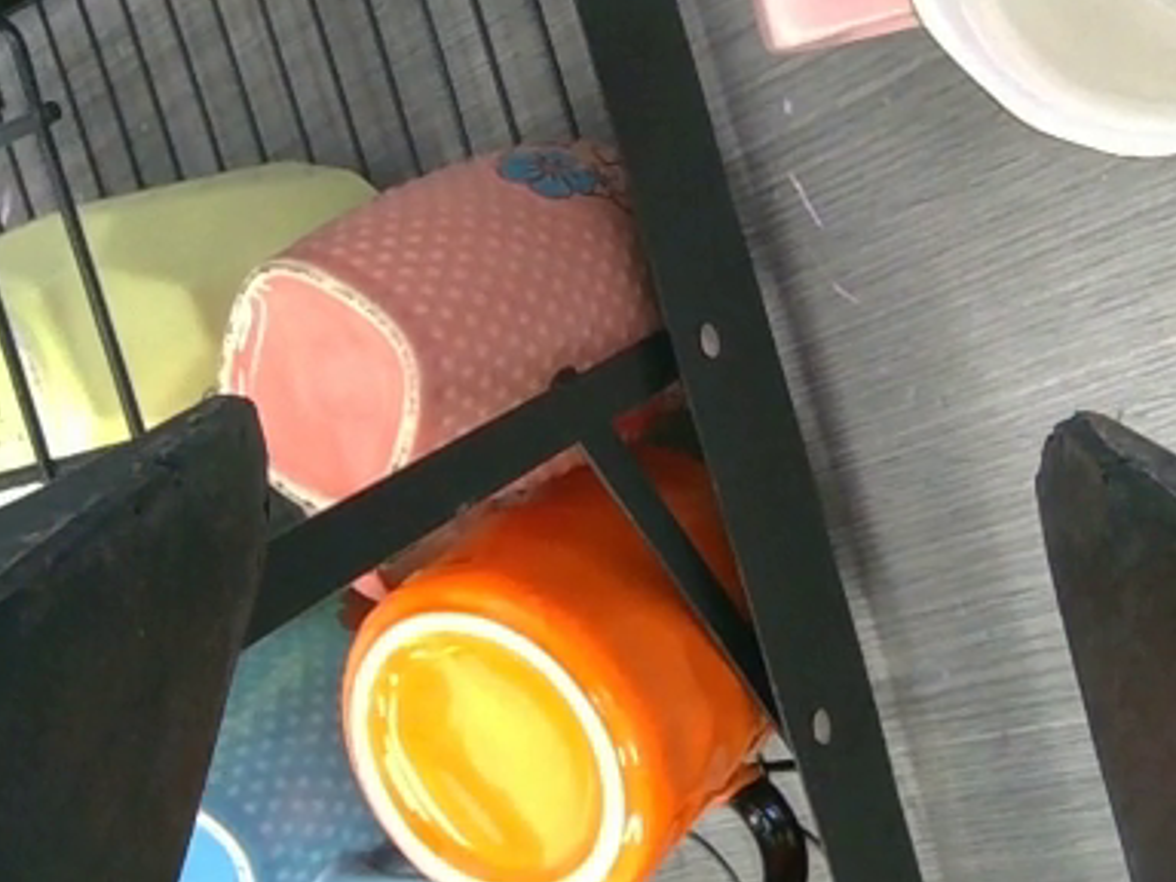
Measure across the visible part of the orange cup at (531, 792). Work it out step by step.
Physical size ≈ 8.2 cm
Opposite edges: (423, 868), (725, 657)
Apparent size = √((725 − 423)² + (868 − 657)²) = 368 px
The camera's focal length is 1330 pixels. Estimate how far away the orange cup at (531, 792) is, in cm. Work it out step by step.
Depth = focal length × physical size / apparent size = 1330 × 8.2 / 368 = 29.6 cm
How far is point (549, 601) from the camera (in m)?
0.276
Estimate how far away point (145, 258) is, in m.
0.308
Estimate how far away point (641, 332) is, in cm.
29.8
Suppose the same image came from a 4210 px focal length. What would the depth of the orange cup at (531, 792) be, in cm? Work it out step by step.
Depth = focal length × physical size / apparent size = 4210 × 8.2 / 368 = 93.8 cm
